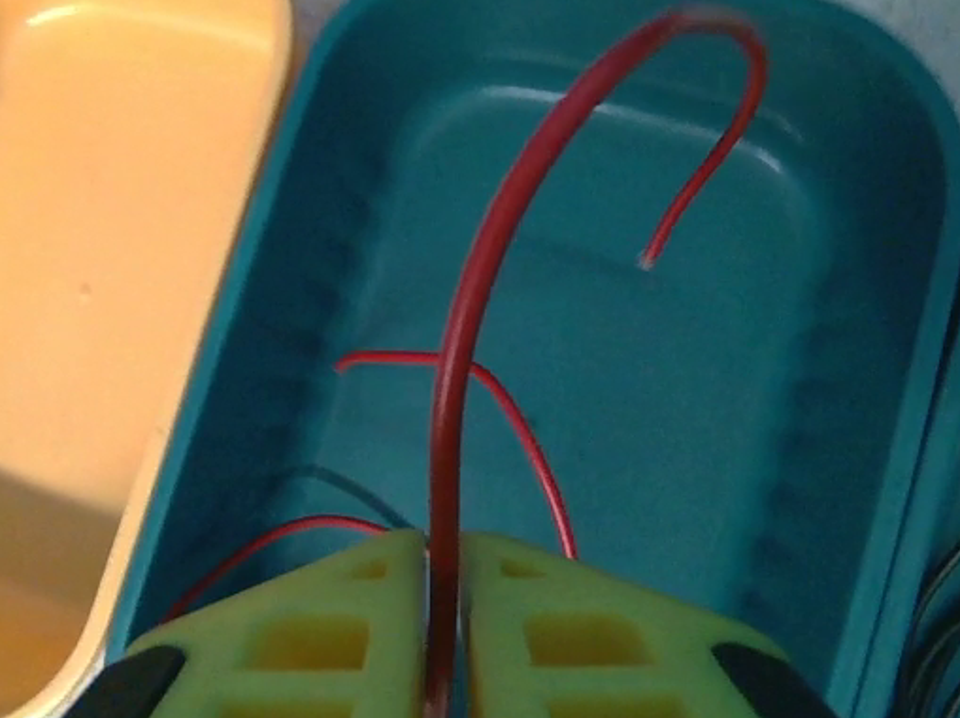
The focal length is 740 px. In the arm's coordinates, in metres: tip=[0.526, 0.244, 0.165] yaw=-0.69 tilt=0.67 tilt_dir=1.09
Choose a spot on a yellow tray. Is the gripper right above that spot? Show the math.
Yellow tray: pixel (59, 46)
Going straight down, the gripper lands at: (516, 492)
Error right in the picture ≈ -0.170 m
Error up in the picture ≈ 0.166 m
Picture right, in the arm's axes = (cos(yaw), sin(yaw)) = (cos(-0.69), sin(-0.69)) = (0.771, -0.637)
Picture up, in the arm's axes = (-sin(yaw), cos(yaw)) = (0.637, 0.771)
Move = error right × picture right + error up × picture up = -0.170 × (0.771, -0.637) + 0.166 × (0.637, 0.771) = (-0.025, 0.236) m
Goal = tip + move = (0.526, 0.244) + (-0.025, 0.236) = (0.501, 0.480) m
Length of the move = √((-0.025)² + 0.236²) = 0.237 m
Lined up (within 0.02 m)? 0.237 ≥ 0.02, so no
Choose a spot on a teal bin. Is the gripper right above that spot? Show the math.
Teal bin: pixel (725, 404)
Going straight down, the gripper lands at: (516, 492)
Error right in the picture ≈ 0.064 m
Error up in the picture ≈ 0.027 m
Picture right, in the arm's axes = (cos(yaw), sin(yaw)) = (cos(-0.69), sin(-0.69)) = (0.771, -0.637)
Picture up, in the arm's axes = (-sin(yaw), cos(yaw)) = (0.637, 0.771)
Move = error right × picture right + error up × picture up = 0.064 × (0.771, -0.637) + 0.027 × (0.637, 0.771) = (0.067, -0.020) m
Goal = tip + move = (0.526, 0.244) + (0.067, -0.020) = (0.593, 0.224) m
Length of the move = √(0.067² + (-0.020)²) = 0.070 m
Lined up (within 0.02 m)? 0.070 ≥ 0.02, so no
